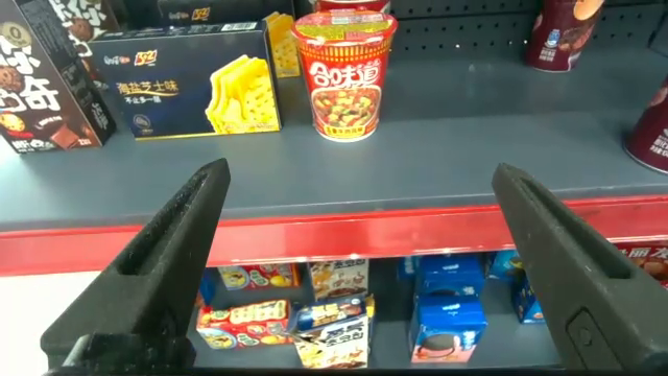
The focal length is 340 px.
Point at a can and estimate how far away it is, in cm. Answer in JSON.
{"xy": [567, 19], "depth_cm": 38.3}
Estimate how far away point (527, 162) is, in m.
0.308
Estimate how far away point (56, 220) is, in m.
0.268
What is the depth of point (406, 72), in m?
0.441
